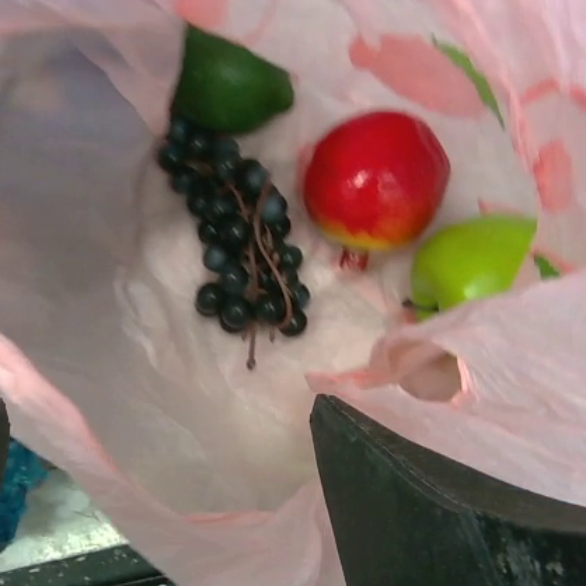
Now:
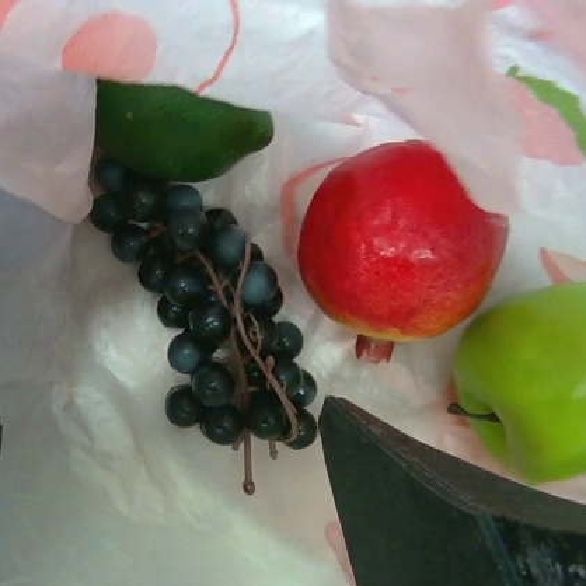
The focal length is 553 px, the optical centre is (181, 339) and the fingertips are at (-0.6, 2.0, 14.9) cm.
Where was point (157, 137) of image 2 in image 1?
[214, 94]
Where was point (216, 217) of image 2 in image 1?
[248, 161]
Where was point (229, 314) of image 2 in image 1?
[250, 226]
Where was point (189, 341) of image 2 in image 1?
[219, 246]
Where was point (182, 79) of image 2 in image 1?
[238, 34]
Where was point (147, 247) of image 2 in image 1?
[196, 183]
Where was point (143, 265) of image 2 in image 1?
[191, 197]
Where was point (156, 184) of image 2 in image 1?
[208, 134]
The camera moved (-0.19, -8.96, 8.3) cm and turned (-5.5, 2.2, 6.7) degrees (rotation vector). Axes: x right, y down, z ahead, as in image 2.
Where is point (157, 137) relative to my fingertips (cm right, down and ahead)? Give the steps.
Same point in image 1: (214, 94)
Lens distortion: small
Without the rotation = (214, 94) rotated by (5.5, -2.2, -6.7) degrees = (160, 27)
Shift in y = 27 - 137 = -110 px
Pixels from centre = 27 - 339 = -312 px
Depth = (focal length · move down - pixels from centre · move ahead) / shift = (553 · (-8.96) - (-312) · 8.3) / (-110) = (-4954.88 - (-2589.6)) / (-110) = -2365.28 / (-110) = 21.5 cm
Right of the camera = (x - centre x) · depth / focal length = (157 - 181) · 21.5 / 553 = -0.9 cm
Down from the camera = (y - centre y) · depth / focal length = (137 - 339) · 21.5 / 553 = -7.9 cm
Offset = (right, down, depth) - fingertips = (-0.9, -7.9, 21.5) - (-0.6, 2.0, 14.9) = (-0.3, -9.9, 6.6) cm
If I closed now, would that point be between the fingertips? no
